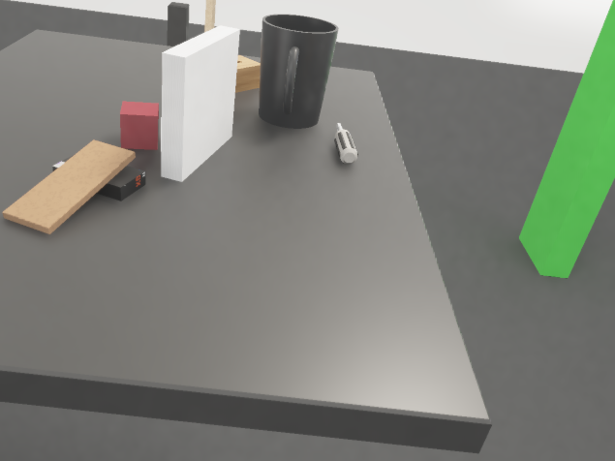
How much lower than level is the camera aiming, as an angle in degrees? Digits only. 31
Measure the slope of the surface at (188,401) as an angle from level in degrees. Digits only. 90
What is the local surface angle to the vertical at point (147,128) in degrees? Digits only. 0
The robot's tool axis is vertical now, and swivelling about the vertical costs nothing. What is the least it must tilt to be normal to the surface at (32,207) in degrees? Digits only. 10
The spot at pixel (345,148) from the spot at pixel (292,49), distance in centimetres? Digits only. 12
